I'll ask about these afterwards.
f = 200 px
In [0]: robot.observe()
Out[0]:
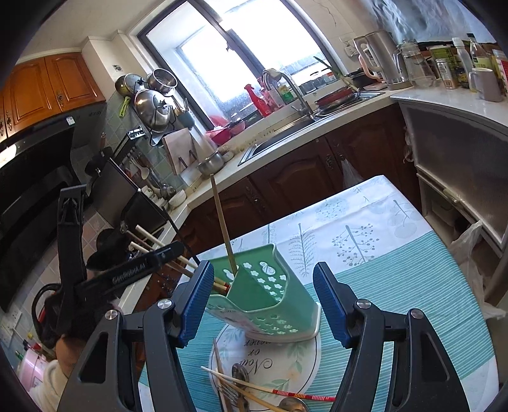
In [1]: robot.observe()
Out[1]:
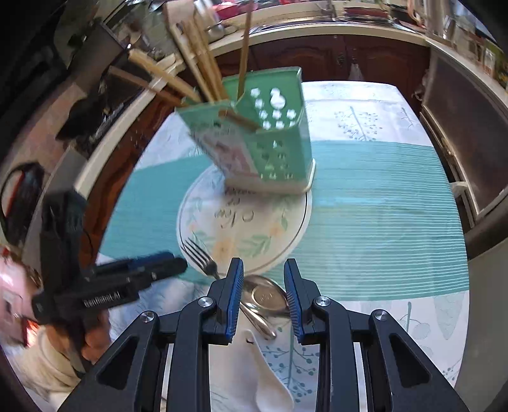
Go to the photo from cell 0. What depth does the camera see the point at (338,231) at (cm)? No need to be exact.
38 cm
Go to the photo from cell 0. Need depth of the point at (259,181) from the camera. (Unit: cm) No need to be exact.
84 cm
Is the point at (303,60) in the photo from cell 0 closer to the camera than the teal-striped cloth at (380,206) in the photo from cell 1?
No
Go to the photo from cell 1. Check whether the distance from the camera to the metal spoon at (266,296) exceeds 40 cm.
No
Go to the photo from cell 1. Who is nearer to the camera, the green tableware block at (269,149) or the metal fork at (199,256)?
The green tableware block
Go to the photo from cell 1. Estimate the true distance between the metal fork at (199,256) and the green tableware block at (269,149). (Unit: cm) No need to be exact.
16 cm
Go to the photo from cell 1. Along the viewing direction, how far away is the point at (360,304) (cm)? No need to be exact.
16 cm
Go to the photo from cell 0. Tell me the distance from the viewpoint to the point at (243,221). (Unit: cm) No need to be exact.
96 cm
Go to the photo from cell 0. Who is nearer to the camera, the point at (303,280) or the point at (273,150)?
The point at (303,280)
